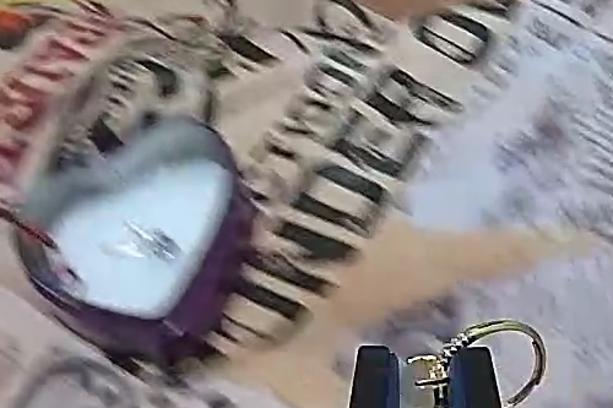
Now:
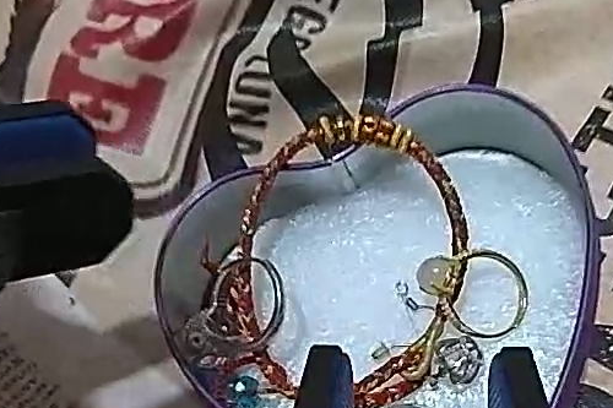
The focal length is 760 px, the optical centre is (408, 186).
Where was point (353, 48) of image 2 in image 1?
[136, 117]
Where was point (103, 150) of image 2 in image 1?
out of view
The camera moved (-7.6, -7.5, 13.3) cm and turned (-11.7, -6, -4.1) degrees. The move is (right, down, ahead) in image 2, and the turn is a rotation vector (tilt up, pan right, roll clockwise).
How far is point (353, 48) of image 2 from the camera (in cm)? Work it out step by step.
In image 1: (136, 117)
Lens distortion: too large to triangulate
Depth ~ 21.9 cm
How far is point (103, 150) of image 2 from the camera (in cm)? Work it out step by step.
In image 1: out of view, so can't triangulate
Depth ~ 22.0 cm
